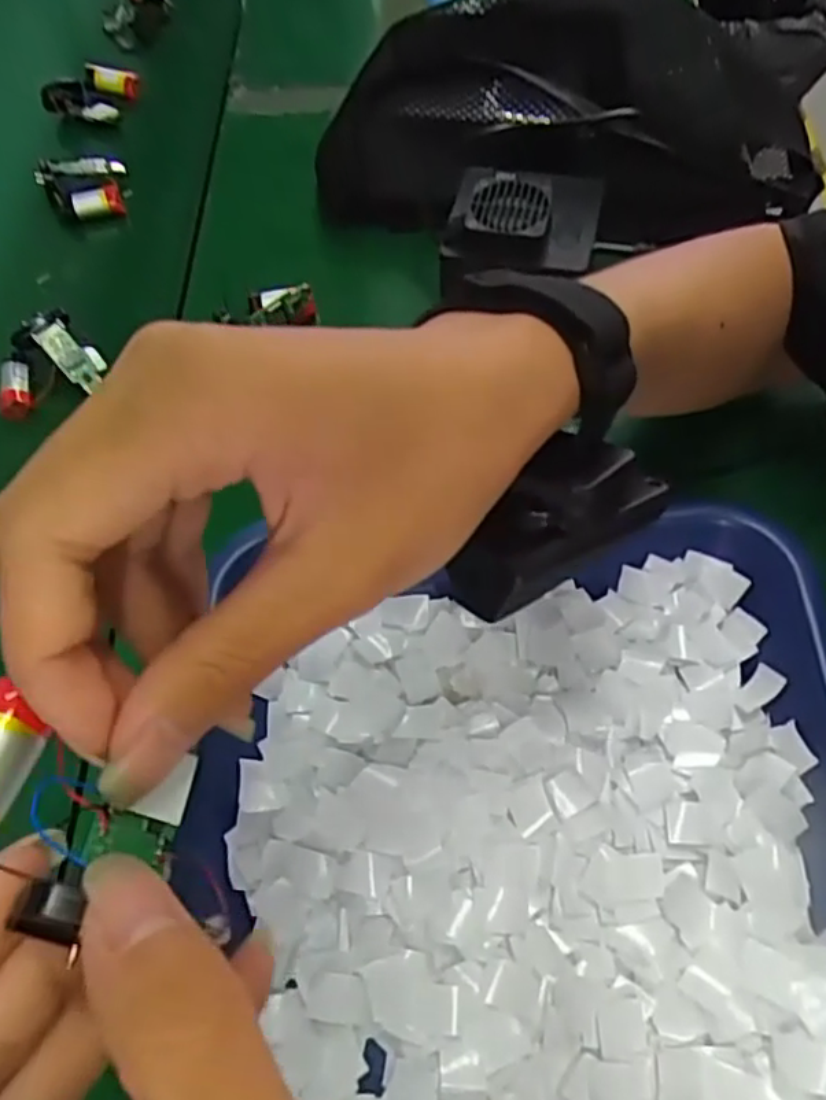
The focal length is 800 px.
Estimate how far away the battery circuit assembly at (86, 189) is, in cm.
50.2
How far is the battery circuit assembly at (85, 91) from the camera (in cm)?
54.4
